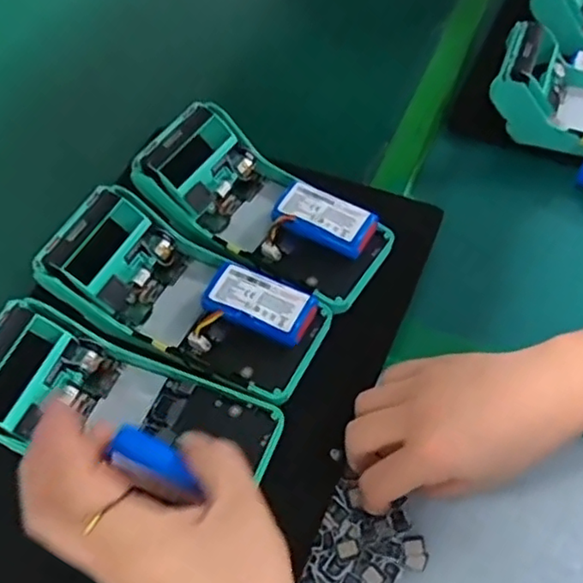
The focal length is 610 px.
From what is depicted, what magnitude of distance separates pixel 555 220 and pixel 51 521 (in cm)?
39.8

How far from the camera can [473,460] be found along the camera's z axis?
30.9cm

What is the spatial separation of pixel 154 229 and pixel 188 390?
0.11 metres

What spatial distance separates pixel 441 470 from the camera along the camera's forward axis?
31.4 cm

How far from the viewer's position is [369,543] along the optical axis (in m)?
0.35

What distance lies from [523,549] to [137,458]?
226 millimetres

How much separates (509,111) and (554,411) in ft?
0.88

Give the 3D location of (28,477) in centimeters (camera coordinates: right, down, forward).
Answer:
(-11.5, 8.4, 28.8)

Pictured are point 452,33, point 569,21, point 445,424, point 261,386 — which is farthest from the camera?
point 452,33

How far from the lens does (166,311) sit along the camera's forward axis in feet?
1.39

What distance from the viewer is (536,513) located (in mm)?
352

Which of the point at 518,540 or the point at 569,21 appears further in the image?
the point at 569,21

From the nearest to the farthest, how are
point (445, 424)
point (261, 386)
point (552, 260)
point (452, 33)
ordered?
point (445, 424) < point (261, 386) < point (552, 260) < point (452, 33)

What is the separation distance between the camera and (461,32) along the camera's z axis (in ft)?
1.93

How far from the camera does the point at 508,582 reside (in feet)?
1.10

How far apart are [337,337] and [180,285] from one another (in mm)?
114

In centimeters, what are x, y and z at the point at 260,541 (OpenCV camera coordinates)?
(-1.3, 11.6, 28.3)

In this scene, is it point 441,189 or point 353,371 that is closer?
point 353,371

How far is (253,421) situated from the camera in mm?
367

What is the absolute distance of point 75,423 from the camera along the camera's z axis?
295mm

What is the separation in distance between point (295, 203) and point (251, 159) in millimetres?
56

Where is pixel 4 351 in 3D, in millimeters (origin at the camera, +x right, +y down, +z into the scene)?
(-153, 34, 358)
